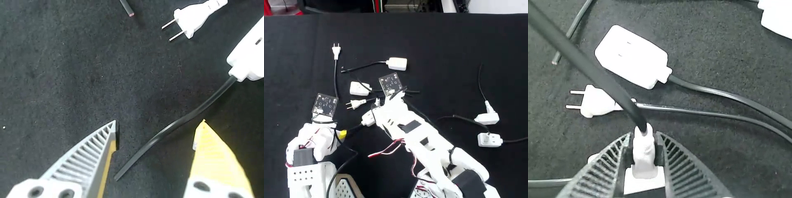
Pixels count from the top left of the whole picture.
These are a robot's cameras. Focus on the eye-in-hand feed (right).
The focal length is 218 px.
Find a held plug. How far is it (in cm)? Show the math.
Pixel: (643, 150)
Opposite edges: (632, 152), (655, 150)
Size in pixels = √((655 - 632)² + (152 - 150)²) = 23 px
True size ≈ 1.2 cm
Distance = focal length × true size / size in pixels = 218 × 1.2 / 23 = 11.4 cm
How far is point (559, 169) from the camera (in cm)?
15.7
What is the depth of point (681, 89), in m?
0.163
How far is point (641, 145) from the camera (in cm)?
11.7
